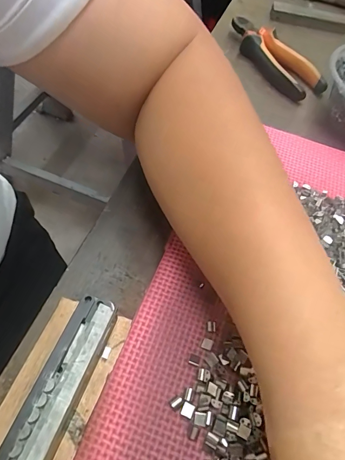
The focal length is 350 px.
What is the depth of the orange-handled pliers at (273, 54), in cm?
41.8
